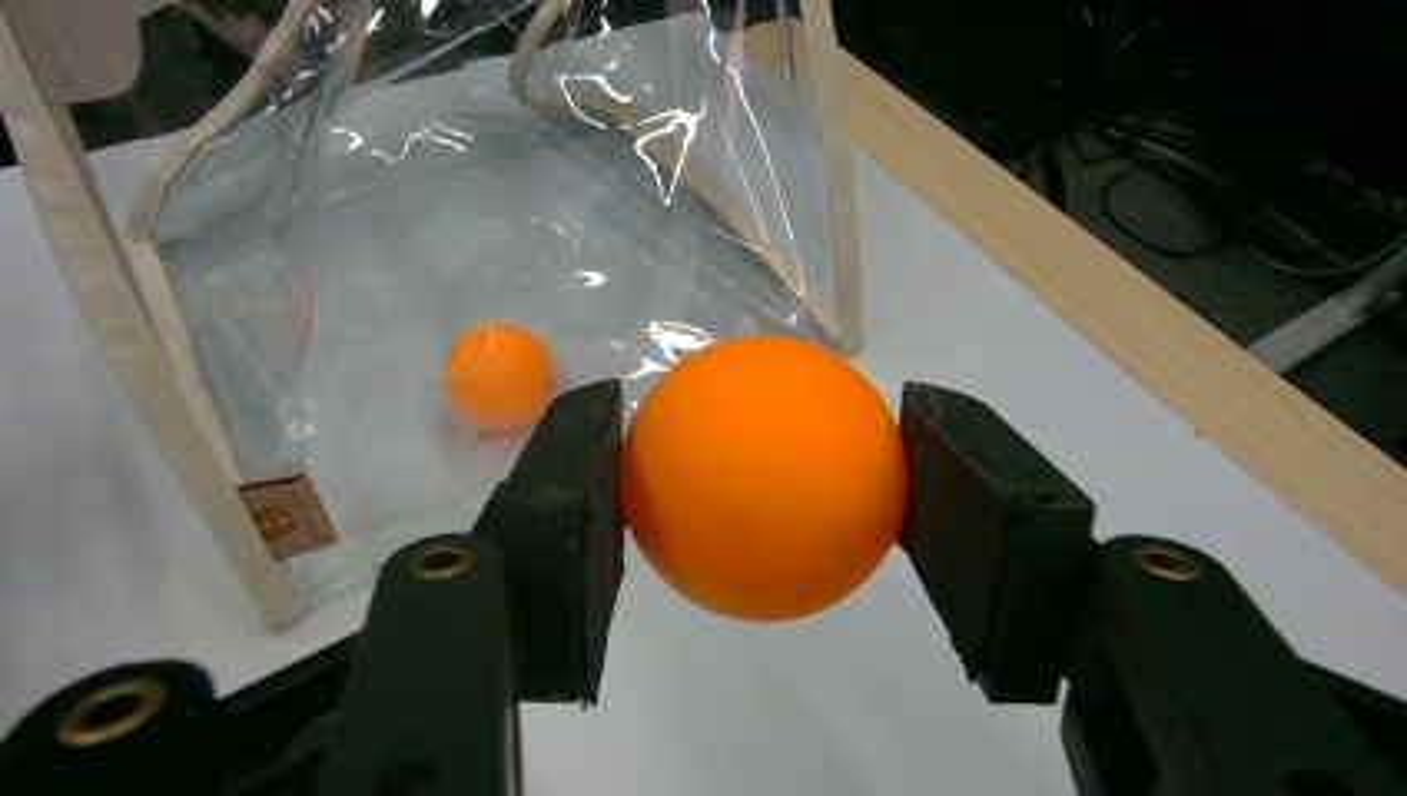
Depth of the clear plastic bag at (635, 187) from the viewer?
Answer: About 14.9 inches
